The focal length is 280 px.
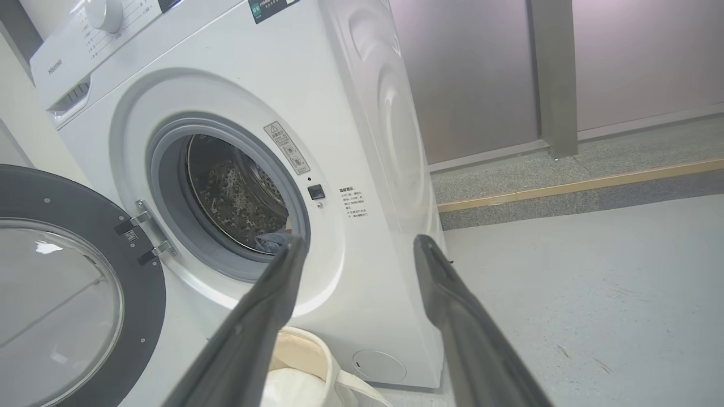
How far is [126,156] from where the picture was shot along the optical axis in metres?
0.505

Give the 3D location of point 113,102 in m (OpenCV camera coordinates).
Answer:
(-0.399, -0.163, 0.439)

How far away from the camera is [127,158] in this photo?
508 mm

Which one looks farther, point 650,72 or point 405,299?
point 650,72

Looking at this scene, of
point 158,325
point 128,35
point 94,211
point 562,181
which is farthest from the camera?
point 562,181

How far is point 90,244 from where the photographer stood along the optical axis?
1.534ft

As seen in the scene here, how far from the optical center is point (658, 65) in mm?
913

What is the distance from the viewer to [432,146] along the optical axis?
1.226 m

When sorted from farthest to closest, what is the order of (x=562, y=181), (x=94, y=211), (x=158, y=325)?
(x=562, y=181) → (x=158, y=325) → (x=94, y=211)

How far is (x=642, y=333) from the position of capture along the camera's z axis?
51.9 cm

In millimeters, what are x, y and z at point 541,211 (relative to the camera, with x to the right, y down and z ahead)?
(616, 33, 936)

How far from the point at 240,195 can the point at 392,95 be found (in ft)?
1.625

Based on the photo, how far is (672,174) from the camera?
786 mm

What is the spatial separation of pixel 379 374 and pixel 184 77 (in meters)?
0.607

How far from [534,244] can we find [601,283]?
0.679ft

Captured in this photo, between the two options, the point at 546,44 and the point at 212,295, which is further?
the point at 546,44

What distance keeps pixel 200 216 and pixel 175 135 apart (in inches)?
8.54

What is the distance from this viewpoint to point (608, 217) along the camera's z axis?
0.842 metres

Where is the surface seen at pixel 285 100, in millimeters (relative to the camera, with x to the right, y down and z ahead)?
(-92, -128, 349)

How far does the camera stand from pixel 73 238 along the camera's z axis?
0.449 metres

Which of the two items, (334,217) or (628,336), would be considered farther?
(628,336)

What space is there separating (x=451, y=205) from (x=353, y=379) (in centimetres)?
70.5

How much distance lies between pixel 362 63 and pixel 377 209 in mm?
206
